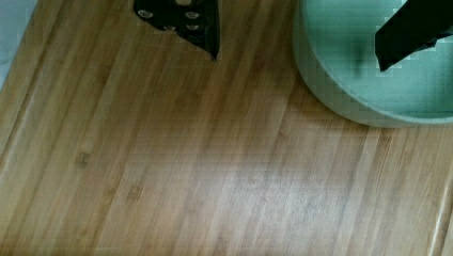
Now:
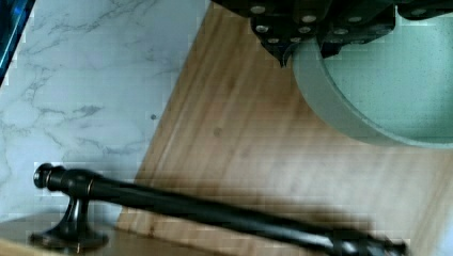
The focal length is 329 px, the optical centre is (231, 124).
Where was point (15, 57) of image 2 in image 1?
out of view
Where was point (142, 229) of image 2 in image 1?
out of view
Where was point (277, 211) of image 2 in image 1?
out of view
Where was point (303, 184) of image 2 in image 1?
[235, 235]
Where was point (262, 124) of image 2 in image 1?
[159, 140]
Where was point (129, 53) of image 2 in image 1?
out of view
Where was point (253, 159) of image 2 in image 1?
[148, 202]
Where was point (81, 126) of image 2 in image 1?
out of view
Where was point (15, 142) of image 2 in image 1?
out of view
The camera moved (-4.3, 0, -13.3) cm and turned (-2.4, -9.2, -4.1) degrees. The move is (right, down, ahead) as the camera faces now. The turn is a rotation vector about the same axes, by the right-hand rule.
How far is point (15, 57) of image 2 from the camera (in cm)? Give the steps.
Match in image 1: out of view, so can't triangulate
Depth by eye: about 40.9 cm
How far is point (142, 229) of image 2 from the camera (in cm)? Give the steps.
Match in image 1: out of view, so can't triangulate
Depth by eye: about 34.8 cm
